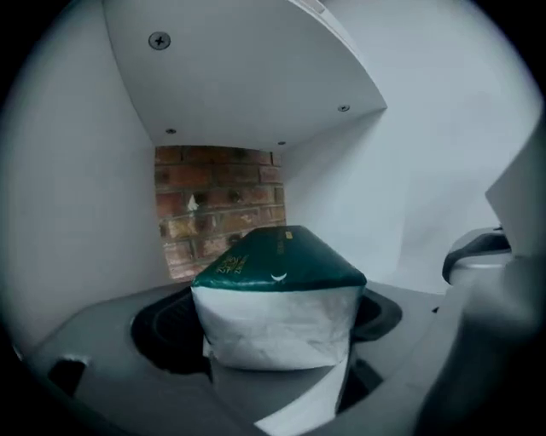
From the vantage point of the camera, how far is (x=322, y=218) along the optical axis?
8.65 inches

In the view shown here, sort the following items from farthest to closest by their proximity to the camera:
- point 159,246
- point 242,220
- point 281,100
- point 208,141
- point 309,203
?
1. point 242,220
2. point 309,203
3. point 208,141
4. point 159,246
5. point 281,100

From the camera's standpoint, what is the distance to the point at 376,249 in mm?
145

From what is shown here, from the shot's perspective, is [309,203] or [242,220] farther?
[242,220]

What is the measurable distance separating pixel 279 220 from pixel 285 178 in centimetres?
15.7

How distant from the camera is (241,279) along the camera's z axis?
7.9 cm

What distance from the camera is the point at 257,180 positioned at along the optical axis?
35.2cm

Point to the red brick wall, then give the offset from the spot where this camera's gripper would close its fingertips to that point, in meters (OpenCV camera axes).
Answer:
[217, 200], offset (-0.143, -0.095, 0.187)

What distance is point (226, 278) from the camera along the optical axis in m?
0.08

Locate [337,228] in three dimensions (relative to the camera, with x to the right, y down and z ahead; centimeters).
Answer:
(10.3, 1.8, 19.5)

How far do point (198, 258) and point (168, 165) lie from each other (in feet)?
0.74

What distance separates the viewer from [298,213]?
0.27 metres

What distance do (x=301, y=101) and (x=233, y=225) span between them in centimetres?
29.2

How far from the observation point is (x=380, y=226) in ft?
0.46

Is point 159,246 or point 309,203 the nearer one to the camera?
point 159,246

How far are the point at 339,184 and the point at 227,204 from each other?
0.833 ft

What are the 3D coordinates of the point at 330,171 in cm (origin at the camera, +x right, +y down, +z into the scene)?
(9.1, -7.3, 18.9)

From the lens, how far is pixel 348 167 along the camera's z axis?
163mm
